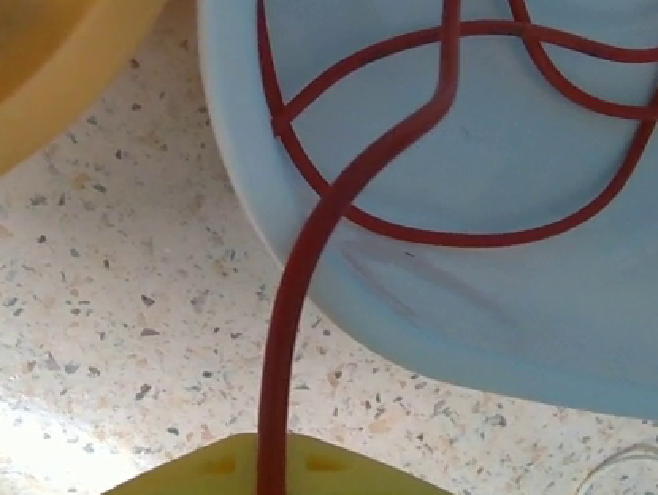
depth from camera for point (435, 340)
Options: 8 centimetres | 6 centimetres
8 centimetres
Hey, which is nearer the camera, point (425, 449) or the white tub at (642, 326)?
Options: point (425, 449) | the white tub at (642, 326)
the white tub at (642, 326)
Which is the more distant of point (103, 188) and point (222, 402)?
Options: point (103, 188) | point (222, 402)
point (222, 402)
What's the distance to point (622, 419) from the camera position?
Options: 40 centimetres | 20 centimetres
20 centimetres
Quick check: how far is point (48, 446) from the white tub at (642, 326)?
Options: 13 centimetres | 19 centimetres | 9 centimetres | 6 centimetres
13 centimetres
